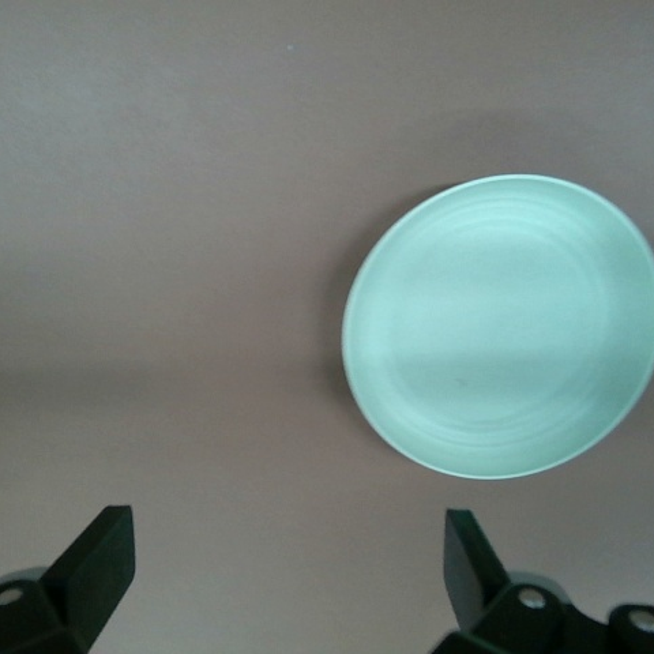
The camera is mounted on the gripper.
Operator: in the cam frame, jaws up or down toward the pale green plate at pixel column 506, row 314
Answer in a sentence.
Robot: I'd say up.
Operator: Determine the axial distance between the fingertips and the pale green plate at pixel column 506, row 314. Tell me briefly.
Robot: Looks like 229 millimeters.
Operator: For alignment with the pale green plate at pixel column 506, row 314, would you move the gripper left or right? Tell me briefly.
Robot: My answer: right.
